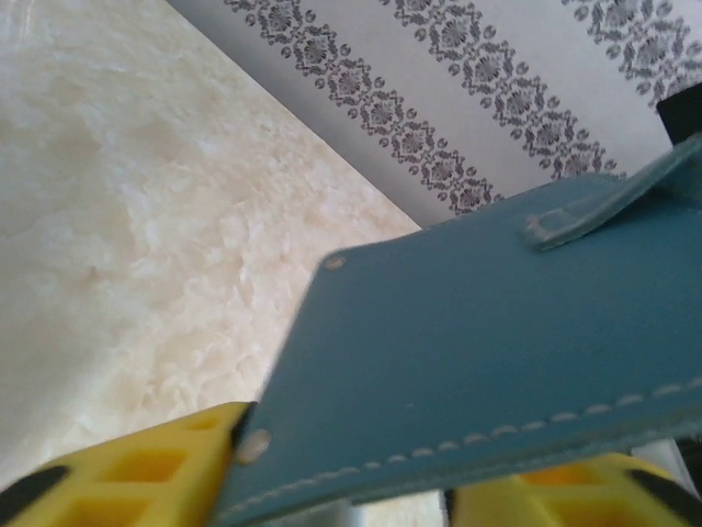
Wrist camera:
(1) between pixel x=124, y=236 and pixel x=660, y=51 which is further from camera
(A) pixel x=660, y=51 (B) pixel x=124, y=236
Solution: (A) pixel x=660, y=51
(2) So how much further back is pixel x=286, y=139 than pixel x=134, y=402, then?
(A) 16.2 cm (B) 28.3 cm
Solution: (B) 28.3 cm
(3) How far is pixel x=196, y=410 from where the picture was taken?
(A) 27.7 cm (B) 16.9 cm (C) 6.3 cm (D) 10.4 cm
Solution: (A) 27.7 cm
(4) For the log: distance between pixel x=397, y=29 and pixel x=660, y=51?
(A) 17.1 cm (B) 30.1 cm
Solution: (B) 30.1 cm
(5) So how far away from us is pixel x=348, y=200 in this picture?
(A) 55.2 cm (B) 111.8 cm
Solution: (A) 55.2 cm
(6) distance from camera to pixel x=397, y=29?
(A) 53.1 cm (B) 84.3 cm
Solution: (A) 53.1 cm
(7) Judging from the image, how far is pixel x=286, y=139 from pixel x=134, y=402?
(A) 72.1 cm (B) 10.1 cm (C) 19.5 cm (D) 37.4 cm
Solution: (D) 37.4 cm
